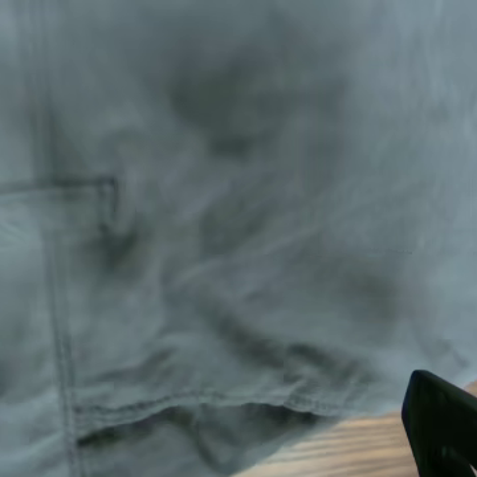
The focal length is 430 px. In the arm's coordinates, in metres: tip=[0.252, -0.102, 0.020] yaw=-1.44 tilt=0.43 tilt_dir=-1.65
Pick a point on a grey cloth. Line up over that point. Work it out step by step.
Grey cloth: pixel (206, 210)
Where the gripper would land: (149, 304)
Gap right in the image ≈ 0.017 m
Gap up in the image ≈ 0.026 m
Image right, in the arm's axes = (cos(yaw), sin(yaw)) = (cos(-1.44), sin(-1.44)) = (0.130, -0.991)
Image up, in the arm's axes = (-sin(yaw), cos(yaw)) = (0.991, 0.130)
Move = gap right · image right + gap up · image up = 0.017 · (0.130, -0.991) + 0.026 · (0.991, 0.130) = (0.028, -0.013) m
Goal = tip + move = (0.252, -0.102) + (0.028, -0.013) = (0.280, -0.115) m
Length of the move = √(0.028² + (-0.013)²) = 0.031 m
Lined up before moving (within 0.02 m)? 0.031 ≥ 0.02, so no
